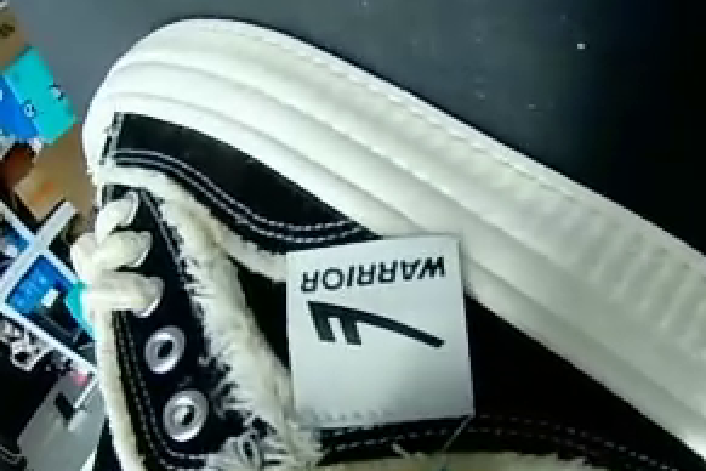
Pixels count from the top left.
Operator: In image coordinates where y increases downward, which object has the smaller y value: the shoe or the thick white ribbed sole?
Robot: the thick white ribbed sole
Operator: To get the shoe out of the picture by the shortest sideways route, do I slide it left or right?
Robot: right
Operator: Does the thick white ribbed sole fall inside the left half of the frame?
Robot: no
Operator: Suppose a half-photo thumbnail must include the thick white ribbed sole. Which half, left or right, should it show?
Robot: right
